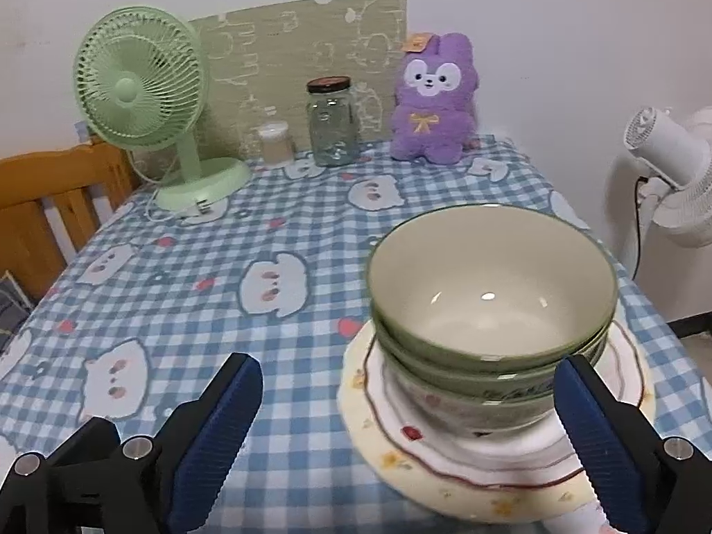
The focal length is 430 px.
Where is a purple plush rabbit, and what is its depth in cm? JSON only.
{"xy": [435, 121], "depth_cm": 64.3}
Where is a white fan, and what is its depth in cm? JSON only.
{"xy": [708, 161], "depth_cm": 62.5}
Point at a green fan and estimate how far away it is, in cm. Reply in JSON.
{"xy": [138, 64], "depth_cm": 43.6}
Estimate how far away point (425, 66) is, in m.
0.643
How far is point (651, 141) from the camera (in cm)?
63.0
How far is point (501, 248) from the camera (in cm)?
25.4
